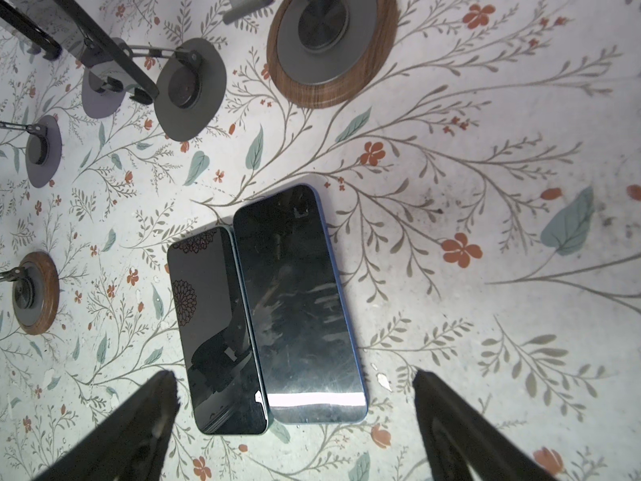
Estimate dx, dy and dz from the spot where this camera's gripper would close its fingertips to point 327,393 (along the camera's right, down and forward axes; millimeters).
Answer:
(12, 44, 83)

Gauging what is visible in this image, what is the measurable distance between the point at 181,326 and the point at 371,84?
226 mm

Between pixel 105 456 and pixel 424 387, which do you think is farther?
pixel 424 387

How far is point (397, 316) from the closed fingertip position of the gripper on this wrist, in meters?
0.095

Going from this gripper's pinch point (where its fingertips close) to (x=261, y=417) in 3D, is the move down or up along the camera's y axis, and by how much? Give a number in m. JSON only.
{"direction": "down", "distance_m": 0.070}

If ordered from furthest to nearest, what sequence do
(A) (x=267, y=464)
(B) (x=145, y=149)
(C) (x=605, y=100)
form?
(B) (x=145, y=149), (A) (x=267, y=464), (C) (x=605, y=100)

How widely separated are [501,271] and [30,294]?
18.16 inches

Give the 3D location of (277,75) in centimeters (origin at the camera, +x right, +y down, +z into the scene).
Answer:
(-3.3, -11.6, 19.7)

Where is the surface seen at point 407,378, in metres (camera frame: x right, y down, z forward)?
(0.052, 0.079, 0.171)

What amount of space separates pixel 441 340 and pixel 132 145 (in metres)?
0.313

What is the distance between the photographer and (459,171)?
0.165 metres

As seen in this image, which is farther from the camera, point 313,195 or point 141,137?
point 141,137

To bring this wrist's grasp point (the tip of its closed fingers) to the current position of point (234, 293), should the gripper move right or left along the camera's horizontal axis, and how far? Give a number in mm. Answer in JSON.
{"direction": "left", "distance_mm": 58}

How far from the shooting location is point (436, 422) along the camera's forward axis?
94 millimetres

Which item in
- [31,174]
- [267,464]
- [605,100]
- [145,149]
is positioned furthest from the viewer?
[31,174]

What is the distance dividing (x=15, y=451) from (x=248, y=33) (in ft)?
1.749

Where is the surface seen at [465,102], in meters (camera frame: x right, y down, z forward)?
(0.084, -0.075, 0.164)

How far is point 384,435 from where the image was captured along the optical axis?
0.174m

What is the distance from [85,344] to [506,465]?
1.201 feet

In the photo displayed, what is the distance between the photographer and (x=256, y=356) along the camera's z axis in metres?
0.196

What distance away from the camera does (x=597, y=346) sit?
0.476 ft

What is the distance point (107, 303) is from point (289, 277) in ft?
0.706

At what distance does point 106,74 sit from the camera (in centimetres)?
17.8

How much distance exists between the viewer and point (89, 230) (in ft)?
0.899

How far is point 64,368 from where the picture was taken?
281 millimetres

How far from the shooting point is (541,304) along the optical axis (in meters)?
0.152

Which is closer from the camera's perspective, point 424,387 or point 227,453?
point 424,387
